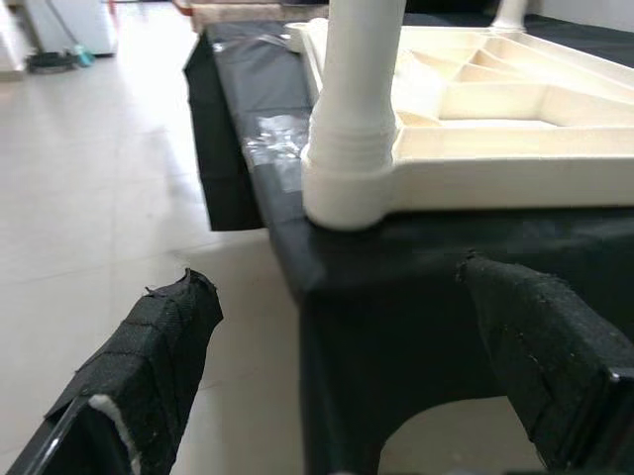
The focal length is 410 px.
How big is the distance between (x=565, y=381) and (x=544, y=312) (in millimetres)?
12

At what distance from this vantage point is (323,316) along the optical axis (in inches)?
8.05

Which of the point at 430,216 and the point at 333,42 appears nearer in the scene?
the point at 333,42

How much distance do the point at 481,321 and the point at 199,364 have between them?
67mm

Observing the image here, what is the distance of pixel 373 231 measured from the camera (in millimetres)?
241

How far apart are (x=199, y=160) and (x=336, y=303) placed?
875 millimetres

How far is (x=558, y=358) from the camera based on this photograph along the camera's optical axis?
0.067 m

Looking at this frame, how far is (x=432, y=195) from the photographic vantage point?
0.243 meters

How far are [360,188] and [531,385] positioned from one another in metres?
0.159

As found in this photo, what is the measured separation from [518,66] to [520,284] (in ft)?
1.548

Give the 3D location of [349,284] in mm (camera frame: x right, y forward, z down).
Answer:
(14, 208, 25)

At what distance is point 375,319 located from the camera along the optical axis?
0.213 metres

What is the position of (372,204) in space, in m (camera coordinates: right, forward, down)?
(0.029, 0.231, -0.018)

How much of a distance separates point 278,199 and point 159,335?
204 millimetres

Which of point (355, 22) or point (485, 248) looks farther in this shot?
point (485, 248)

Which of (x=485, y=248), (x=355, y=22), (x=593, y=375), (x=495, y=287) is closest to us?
(x=593, y=375)

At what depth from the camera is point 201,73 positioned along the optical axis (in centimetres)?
86.0

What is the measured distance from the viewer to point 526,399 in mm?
76

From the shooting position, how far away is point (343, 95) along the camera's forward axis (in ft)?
0.663

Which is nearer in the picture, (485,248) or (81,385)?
(81,385)

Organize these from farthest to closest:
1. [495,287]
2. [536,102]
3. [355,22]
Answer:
[536,102] → [355,22] → [495,287]

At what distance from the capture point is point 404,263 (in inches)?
8.58

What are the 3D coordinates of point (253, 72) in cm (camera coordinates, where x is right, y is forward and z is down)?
(-9.4, 53.6, -22.0)
